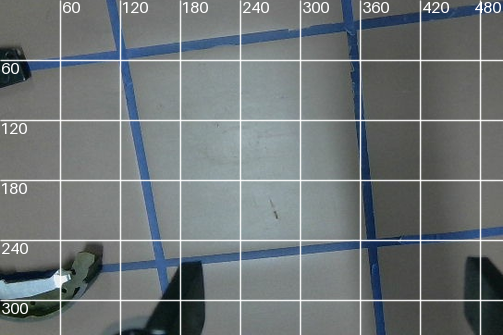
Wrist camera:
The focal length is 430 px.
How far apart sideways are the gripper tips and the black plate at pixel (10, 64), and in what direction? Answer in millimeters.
314 millimetres left
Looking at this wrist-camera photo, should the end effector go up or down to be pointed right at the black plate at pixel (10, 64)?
up
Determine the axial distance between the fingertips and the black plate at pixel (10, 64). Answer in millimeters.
293 millimetres
